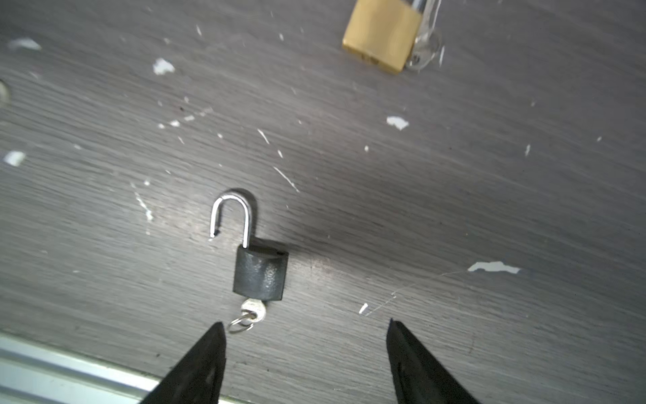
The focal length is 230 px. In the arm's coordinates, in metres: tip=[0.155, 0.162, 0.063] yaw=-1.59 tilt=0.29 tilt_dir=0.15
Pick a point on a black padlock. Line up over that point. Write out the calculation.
Black padlock: at (261, 273)
Spot straight below the gripper: (310, 268)
Offset right in the image ≈ -0.029 m
Offset up in the image ≈ 0.004 m
Image right, in the arm's axes = (cos(yaw), sin(yaw)) = (cos(-1.59), sin(-1.59)) = (-0.019, -1.000)
Image up, in the arm's axes = (-sin(yaw), cos(yaw)) = (1.000, -0.019)
Move = offset right × image right + offset up × image up = -0.029 × (-0.019, -1.000) + 0.004 × (1.000, -0.019) = (0.005, 0.029) m
Goal = tip + move = (0.155, 0.162) + (0.005, 0.029) = (0.160, 0.191) m
Distance to move = √(0.005² + 0.029²) = 0.029 m
Lined up to begin with (within 0.02 m)? 0.029 ≥ 0.02, so no
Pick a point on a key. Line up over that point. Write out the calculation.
Key: at (254, 310)
Spot straight below the gripper: (310, 268)
Offset right in the image ≈ -0.037 m
Offset up in the image ≈ -0.023 m
Image right, in the arm's axes = (cos(yaw), sin(yaw)) = (cos(-1.59), sin(-1.59)) = (-0.019, -1.000)
Image up, in the arm's axes = (-sin(yaw), cos(yaw)) = (1.000, -0.019)
Move = offset right × image right + offset up × image up = -0.037 × (-0.019, -1.000) + (-0.023) × (1.000, -0.019) = (-0.022, 0.037) m
Goal = tip + move = (0.155, 0.162) + (-0.022, 0.037) = (0.133, 0.199) m
Distance to move = √((-0.022)² + 0.037²) = 0.043 m
Lined up to begin with (within 0.02 m)? 0.043 ≥ 0.02, so no
